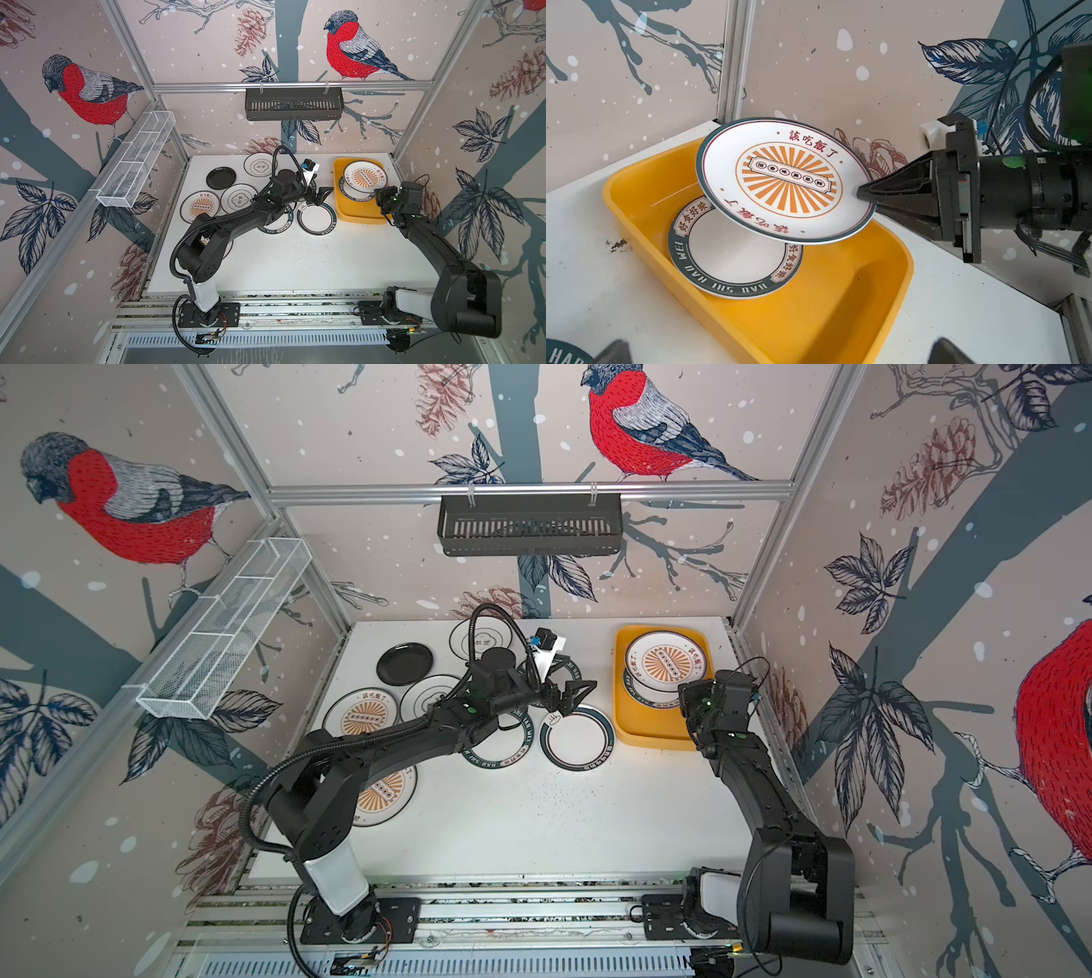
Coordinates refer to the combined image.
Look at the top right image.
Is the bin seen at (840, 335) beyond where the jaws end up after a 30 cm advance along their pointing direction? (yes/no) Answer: no
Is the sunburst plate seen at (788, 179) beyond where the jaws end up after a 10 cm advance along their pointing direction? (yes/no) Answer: yes
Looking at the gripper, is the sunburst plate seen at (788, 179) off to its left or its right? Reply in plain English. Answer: To bring the tool in line with the sunburst plate seen at (788, 179), nudge it right.
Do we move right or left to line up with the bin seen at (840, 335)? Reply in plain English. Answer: For alignment with the bin seen at (840, 335), the direction of travel is right.
